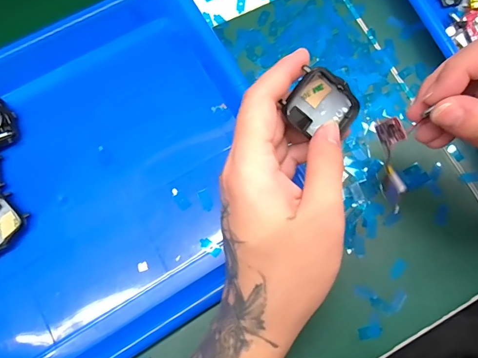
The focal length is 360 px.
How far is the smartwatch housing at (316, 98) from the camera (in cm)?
21.6
